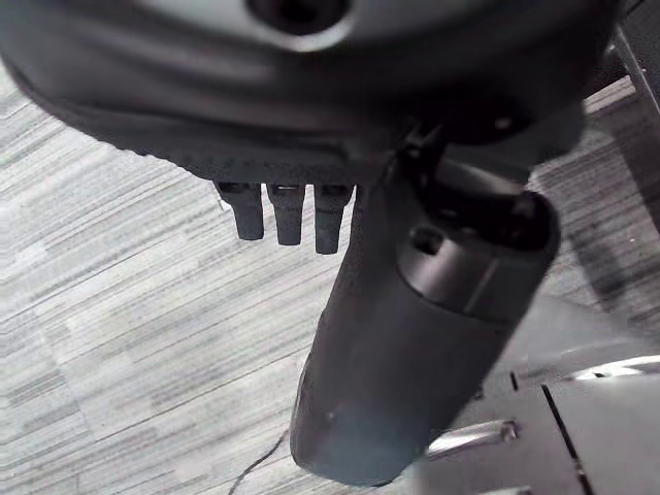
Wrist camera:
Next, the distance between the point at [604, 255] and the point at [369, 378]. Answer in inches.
about 26.3 in
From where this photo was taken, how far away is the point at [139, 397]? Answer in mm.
about 667 mm
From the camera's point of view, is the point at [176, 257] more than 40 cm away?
yes
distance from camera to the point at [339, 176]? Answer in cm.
about 6.4 cm
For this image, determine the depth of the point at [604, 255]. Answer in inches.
about 21.8 in
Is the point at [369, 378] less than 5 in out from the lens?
yes
